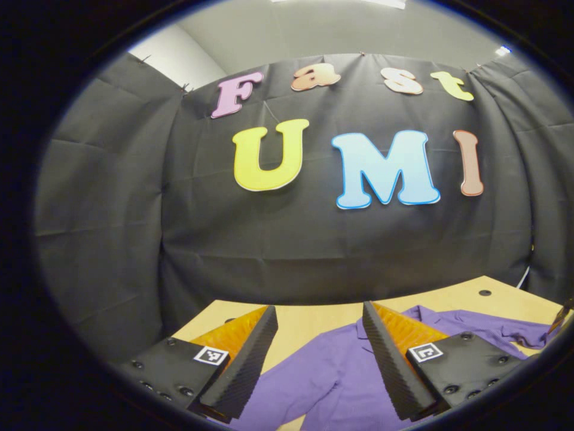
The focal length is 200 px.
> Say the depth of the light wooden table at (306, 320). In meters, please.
0.538 meters
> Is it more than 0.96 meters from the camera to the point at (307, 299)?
No
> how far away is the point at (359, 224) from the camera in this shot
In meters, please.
0.670 meters
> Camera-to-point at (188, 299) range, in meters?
0.871 meters
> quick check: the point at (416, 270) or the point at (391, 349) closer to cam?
The point at (391, 349)
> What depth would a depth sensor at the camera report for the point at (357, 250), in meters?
0.665 meters
